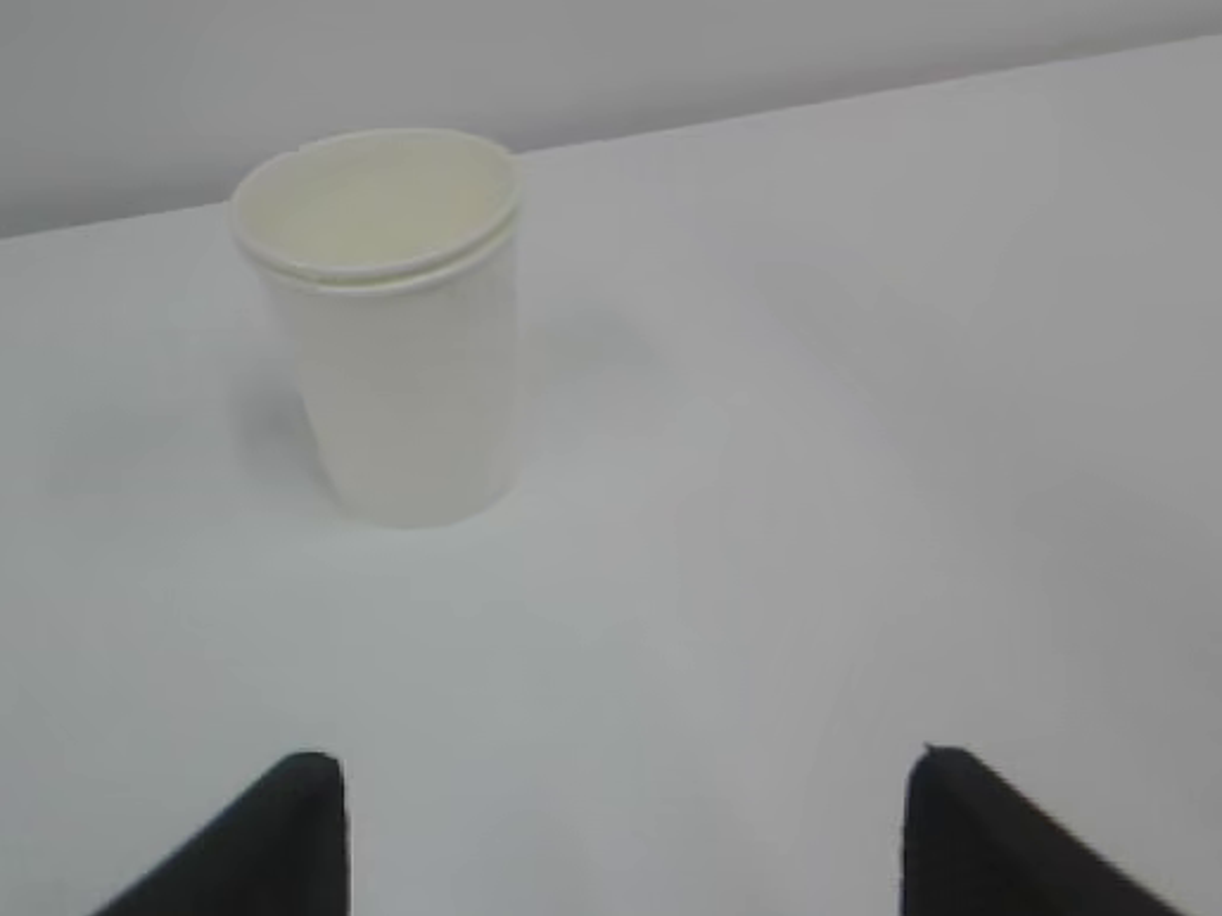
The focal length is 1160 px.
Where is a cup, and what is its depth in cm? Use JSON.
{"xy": [392, 331], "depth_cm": 26.8}
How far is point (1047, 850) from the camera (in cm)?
9.4
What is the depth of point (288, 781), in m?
0.11
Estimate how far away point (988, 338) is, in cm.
37.6
